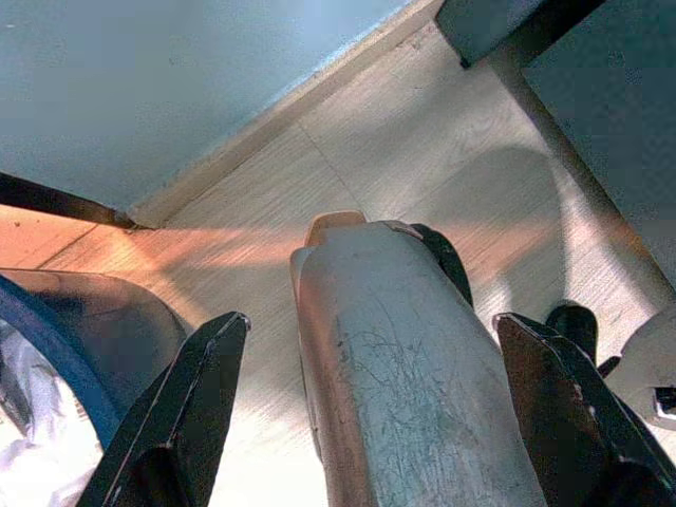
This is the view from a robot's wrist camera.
depth from camera for point (x=627, y=268)
Report lengths in mm. Just the number.
603

How far does the camera sit from point (x=183, y=182)? Report lengths in mm. Just the number.
518

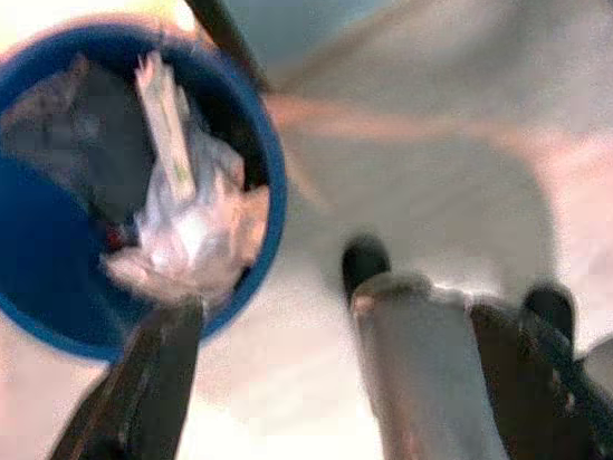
depth from camera for point (x=220, y=404)
Report lengths in mm. Just the number.
627

How far does the camera sit from point (x=537, y=30)? Report lengths in mm. Just the number.
608

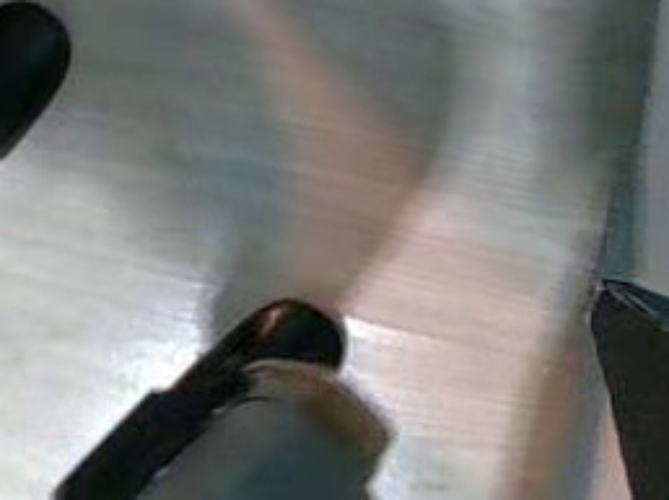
depth from camera for point (x=369, y=104)
Report lengths in mm. Just the number.
656

How far does the camera sit from point (x=600, y=16)? Report lengths in mm. Just the number.
651

